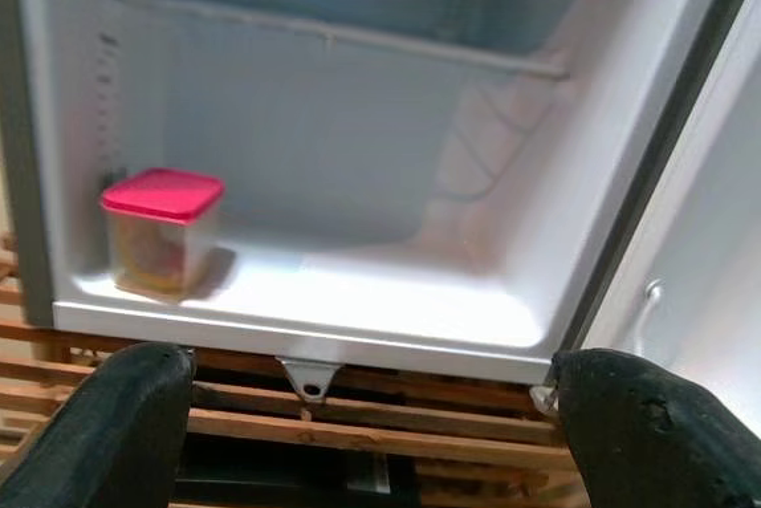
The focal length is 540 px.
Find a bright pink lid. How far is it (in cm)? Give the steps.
Location: (161, 192)
Edge pixels: (112, 186), (212, 201)
Size in the image = √((212 - 112)² + (201 - 186)²) = 101 px
Actual size ≈ 7.0 cm
Depth = focal length · actual size / size in the image = 540 · 7.0 / 101 = 37.4 cm
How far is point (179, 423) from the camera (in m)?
0.09
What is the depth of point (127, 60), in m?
0.41
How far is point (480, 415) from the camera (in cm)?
39.4
